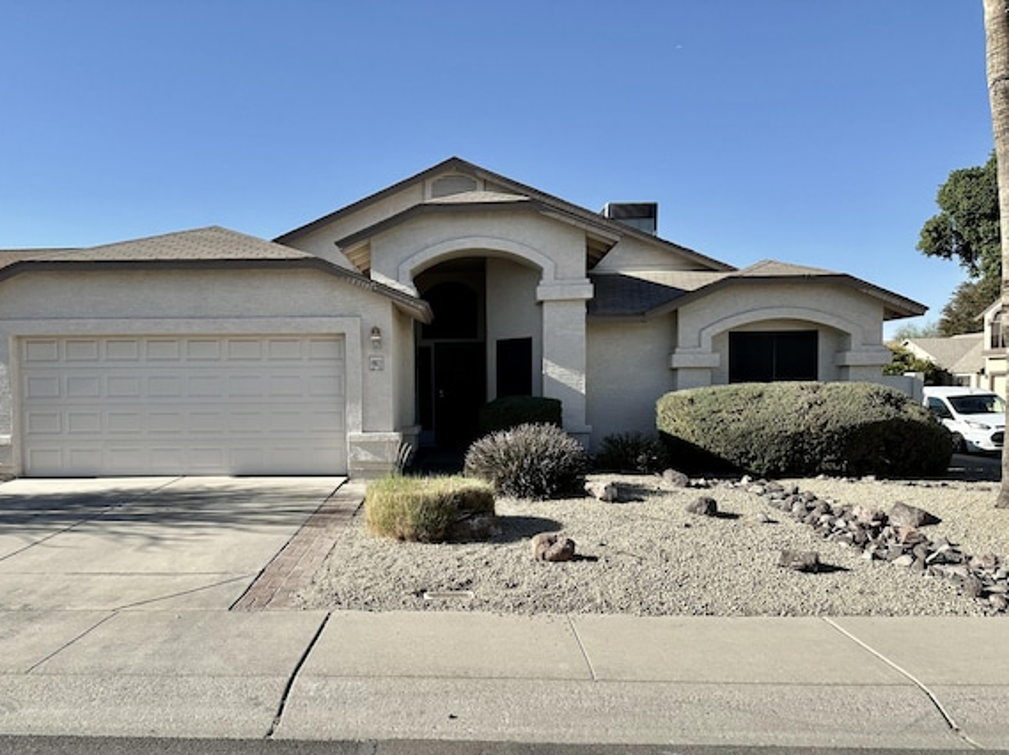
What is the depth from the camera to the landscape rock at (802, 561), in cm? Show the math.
Opposite edges: (778, 559), (821, 563)
True size across the line of sight: about 40.1 cm
Size in pixels = sqrt((821 - 778)^2 + (563 - 559)^2) = 43 px
Focal length: about 730 px
Depth = focal length * true size / size in pixels = 730 * 40.1 / 43 = 680.8 cm
